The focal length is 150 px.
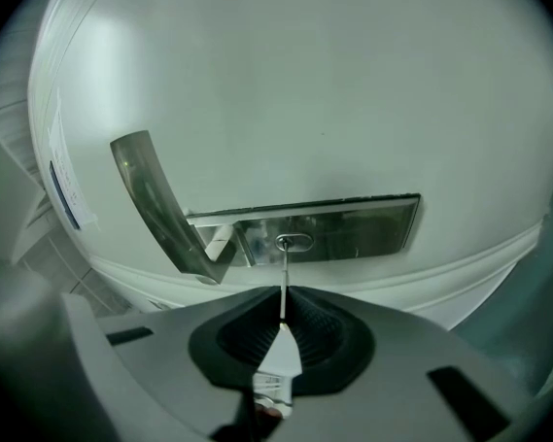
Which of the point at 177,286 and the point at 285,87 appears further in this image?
the point at 177,286

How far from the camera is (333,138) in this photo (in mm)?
92

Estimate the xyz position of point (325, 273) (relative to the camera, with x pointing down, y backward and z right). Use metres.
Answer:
(0.067, -0.175, 0.061)

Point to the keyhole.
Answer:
(293, 242)

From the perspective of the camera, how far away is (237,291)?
0.225m

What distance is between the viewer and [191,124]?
0.100 m

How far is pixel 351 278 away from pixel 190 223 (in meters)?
0.206

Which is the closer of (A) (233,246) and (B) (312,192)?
(B) (312,192)

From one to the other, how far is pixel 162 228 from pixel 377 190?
16.3 centimetres

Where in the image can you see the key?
(283,288)

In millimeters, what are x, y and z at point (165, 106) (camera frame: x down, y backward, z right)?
(-99, -91, -99)

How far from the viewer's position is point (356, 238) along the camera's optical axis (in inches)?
5.12

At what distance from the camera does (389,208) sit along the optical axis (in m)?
0.108

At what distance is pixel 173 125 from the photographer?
0.101 m

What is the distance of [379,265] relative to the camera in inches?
6.18

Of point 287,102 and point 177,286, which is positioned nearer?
point 287,102

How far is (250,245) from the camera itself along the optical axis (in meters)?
0.147

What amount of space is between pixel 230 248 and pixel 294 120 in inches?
4.94

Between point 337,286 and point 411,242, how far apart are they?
11.2 centimetres
